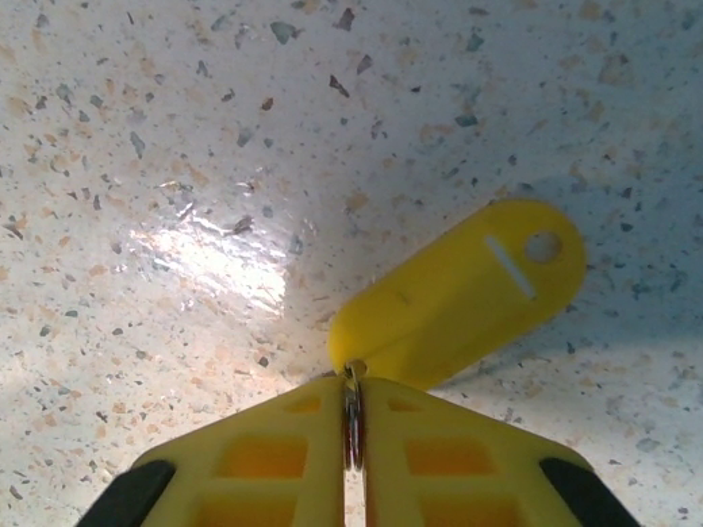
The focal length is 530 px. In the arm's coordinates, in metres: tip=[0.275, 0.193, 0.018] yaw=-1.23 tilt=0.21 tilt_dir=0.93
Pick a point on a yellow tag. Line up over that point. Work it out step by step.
Yellow tag: at (464, 291)
Going straight down, the gripper lands at: (357, 382)
Offset right in the image ≈ 0.019 m
Offset up in the image ≈ 0.020 m
Image right, in the arm's axes = (cos(yaw), sin(yaw)) = (cos(-1.23), sin(-1.23)) = (0.334, -0.942)
Image up, in the arm's axes = (-sin(yaw), cos(yaw)) = (0.942, 0.334)
Move = offset right · image right + offset up · image up = 0.019 · (0.334, -0.942) + 0.020 · (0.942, 0.334) = (0.025, -0.011) m
Goal = tip + move = (0.275, 0.193) + (0.025, -0.011) = (0.300, 0.182) m
Length of the move = √(0.025² + (-0.011)²) = 0.027 m
Lined up to begin with (within 0.02 m)? 0.027 ≥ 0.02, so no
